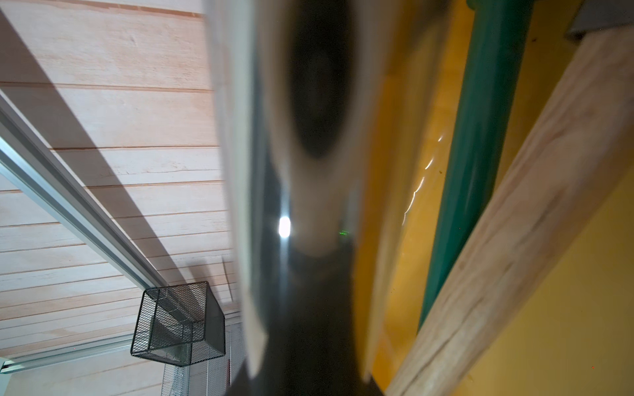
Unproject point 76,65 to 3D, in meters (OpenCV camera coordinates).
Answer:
(-0.218, -0.116, 0.211)

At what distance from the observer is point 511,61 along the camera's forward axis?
3.96 inches

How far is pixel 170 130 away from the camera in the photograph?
27.8cm

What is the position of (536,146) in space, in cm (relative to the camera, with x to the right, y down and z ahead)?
(8.1, -1.6, 7.7)

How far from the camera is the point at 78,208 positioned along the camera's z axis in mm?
276

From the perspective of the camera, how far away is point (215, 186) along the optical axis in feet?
1.19

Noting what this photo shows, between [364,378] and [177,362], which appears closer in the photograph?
[364,378]

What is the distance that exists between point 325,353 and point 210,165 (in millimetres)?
305

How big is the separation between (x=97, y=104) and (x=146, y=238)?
0.27 metres

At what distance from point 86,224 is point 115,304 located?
1.539 ft

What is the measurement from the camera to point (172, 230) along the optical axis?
0.43m

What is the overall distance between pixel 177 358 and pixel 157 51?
0.68 meters

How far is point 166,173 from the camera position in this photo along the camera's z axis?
0.33 meters

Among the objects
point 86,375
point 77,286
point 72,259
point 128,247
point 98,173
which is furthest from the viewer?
point 86,375

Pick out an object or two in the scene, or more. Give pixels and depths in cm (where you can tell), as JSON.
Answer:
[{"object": "green shaft", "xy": [476, 137], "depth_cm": 10.8}, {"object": "pale wooden handle", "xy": [514, 240]}]

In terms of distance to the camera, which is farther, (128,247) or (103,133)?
(128,247)

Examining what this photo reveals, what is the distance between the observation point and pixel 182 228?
1.400ft

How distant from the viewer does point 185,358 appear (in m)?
0.63
